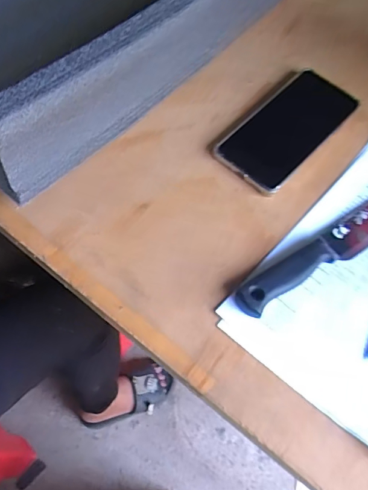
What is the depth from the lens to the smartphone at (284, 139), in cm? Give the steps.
Edge pixels: (329, 81), (237, 175)
Real size across the line of sight ~ 13.9 cm
Size in pixels = sqrt((329 - 237)**2 + (175 - 81)**2) = 132 px
Focal length ~ 420 px
Depth = focal length * real size / size in pixels = 420 * 13.9 / 132 = 44.2 cm
